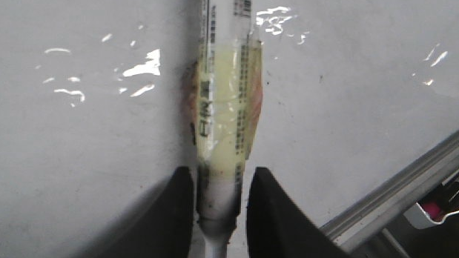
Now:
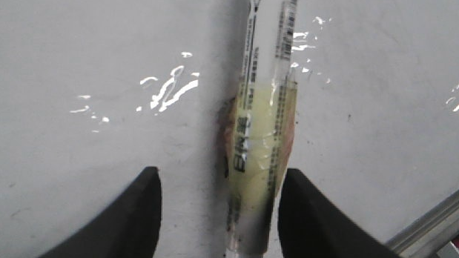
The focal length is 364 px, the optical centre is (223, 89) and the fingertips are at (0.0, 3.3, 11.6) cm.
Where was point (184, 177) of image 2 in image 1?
[149, 137]
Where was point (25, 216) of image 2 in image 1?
out of view
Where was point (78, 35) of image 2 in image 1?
out of view
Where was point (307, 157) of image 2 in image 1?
[278, 118]
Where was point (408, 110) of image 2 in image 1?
[380, 73]
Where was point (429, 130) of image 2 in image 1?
[400, 93]
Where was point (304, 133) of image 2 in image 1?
[275, 93]
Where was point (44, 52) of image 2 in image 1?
out of view
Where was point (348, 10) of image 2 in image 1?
out of view
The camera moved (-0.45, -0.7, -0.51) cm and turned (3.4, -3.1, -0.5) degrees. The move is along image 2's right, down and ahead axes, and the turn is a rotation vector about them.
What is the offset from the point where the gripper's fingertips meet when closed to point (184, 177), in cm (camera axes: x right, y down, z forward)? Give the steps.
In image 1: (149, 137)
Lens distortion: small
Corrected for the turn = (149, 137) rotated by (-3.4, 3.1, 0.5) degrees = (168, 158)
Parallax in y = 158 - 177 = -19 px
Pixels from centre = 158 - 89 = 69 px
Depth = (focal length · move down - pixels from centre · move ahead) / parallax = (364 · (-0.7) - 69 · (-0.51)) / (-19) = (-254.8 - (-35.19)) / (-19) = -219.61 / (-19) = 11.6 cm
Right of the camera = (x - centre x) · depth / focal length = (184 - 223) · 11.6 / 364 = -1.2 cm
Down from the camera = (y - centre y) · depth / focal length = (177 - 89) · 11.6 / 364 = 2.8 cm
From the fingertips = (right, down, depth) - fingertips = (-1.2, 2.8, 11.6) - (0.0, 3.3, 11.6) = (-1.2, -0.5, 0.0) cm
Is that point where the fingertips would close? yes
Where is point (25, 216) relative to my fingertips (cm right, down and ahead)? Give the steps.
In image 1: out of view, so can't triangulate
Depth ≈ 10.3 cm
Right of the camera = (x - centre x) · depth / focal length = (25 - 223) · 10.3 / 364 = -5.6 cm
Down from the camera = (y - centre y) · depth / focal length = (216 - 89) · 10.3 / 364 = 3.6 cm
From the fingertips = (right, down, depth) - fingertips = (-5.6, 3.6, 10.3) - (0.0, 3.3, 11.6) = (-5.6, 0.3, -1.3) cm
Is that point where the fingertips would close? no
